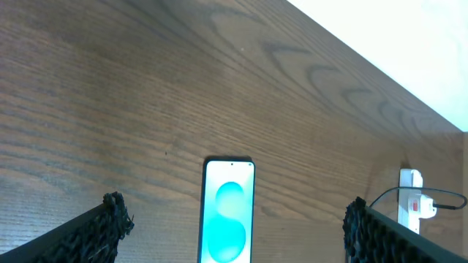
Determine how far the end effector tips are from the phone near 228,185.
roughly 8.4 inches
